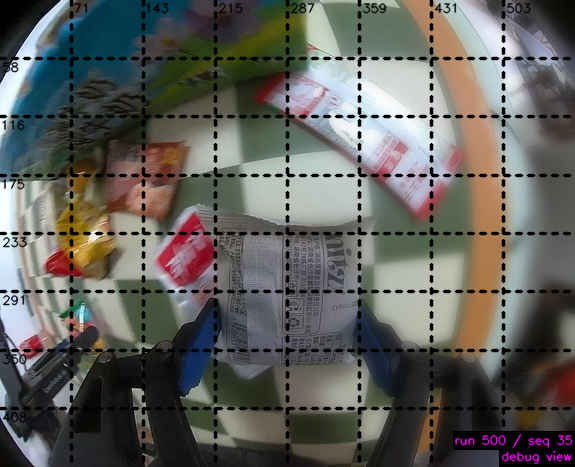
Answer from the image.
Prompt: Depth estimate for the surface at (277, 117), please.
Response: about 14.1 centimeters

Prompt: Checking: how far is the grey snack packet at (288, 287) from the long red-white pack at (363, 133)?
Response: about 11.5 centimeters

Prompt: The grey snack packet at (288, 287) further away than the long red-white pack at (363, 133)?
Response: nope

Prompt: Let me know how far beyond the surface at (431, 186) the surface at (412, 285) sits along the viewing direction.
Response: about 2.1 centimeters

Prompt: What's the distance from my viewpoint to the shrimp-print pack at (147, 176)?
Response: about 15.6 centimeters

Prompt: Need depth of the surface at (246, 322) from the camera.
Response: about 10.0 centimeters

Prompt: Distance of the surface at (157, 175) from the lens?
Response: about 15.6 centimeters

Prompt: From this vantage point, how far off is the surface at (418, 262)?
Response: about 15.0 centimeters

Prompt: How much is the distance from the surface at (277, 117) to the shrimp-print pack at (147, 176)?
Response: about 11.7 centimeters

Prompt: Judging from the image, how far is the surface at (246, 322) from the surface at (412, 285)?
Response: about 13.1 centimeters

